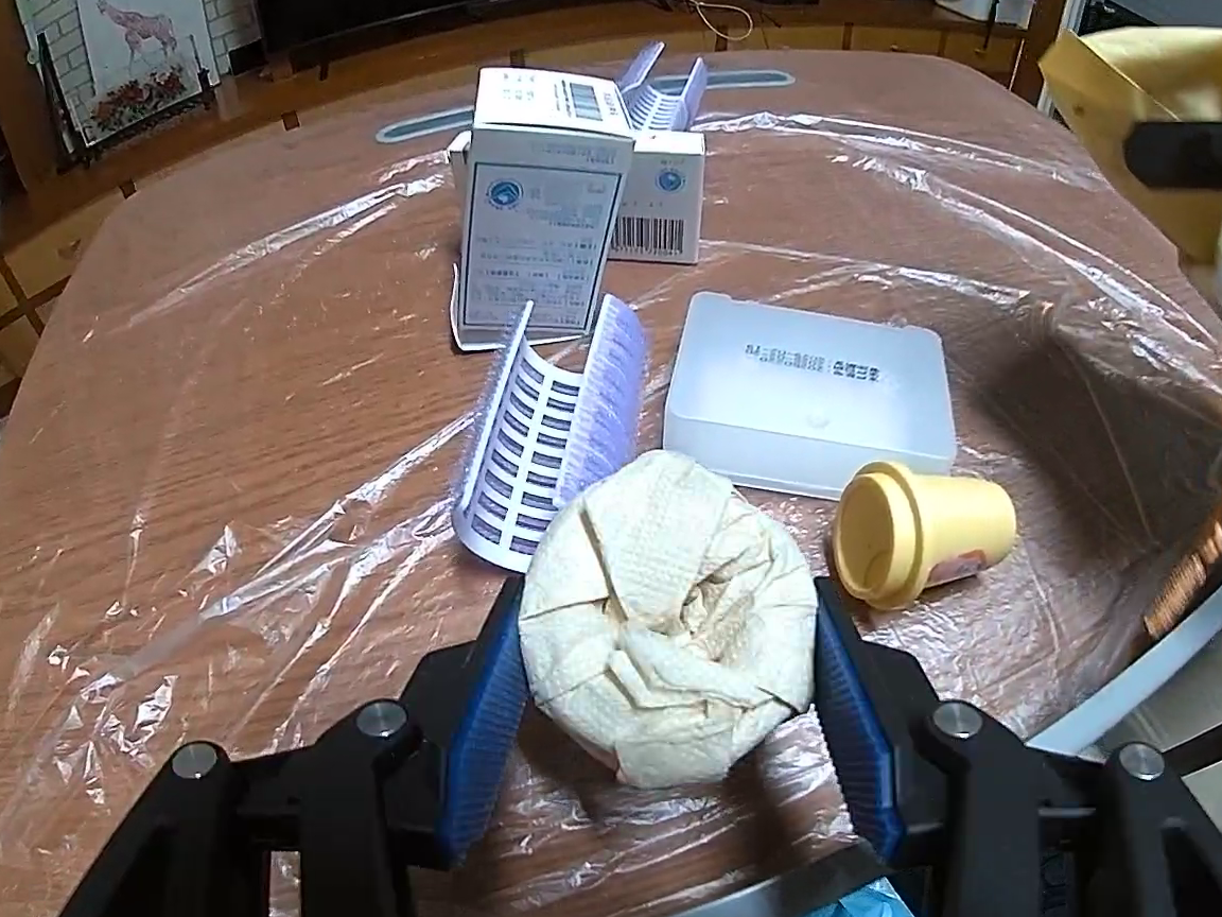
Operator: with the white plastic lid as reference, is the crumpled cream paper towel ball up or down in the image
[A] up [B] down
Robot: B
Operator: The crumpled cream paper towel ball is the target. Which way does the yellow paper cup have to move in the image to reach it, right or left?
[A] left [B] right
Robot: A
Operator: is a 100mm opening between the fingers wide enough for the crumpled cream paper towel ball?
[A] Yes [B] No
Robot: A
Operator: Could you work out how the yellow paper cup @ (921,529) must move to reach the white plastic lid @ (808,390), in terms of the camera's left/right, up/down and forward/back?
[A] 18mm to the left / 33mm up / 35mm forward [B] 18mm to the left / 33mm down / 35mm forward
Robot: A
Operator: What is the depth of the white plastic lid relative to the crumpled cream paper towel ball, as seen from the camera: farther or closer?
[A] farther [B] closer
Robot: A
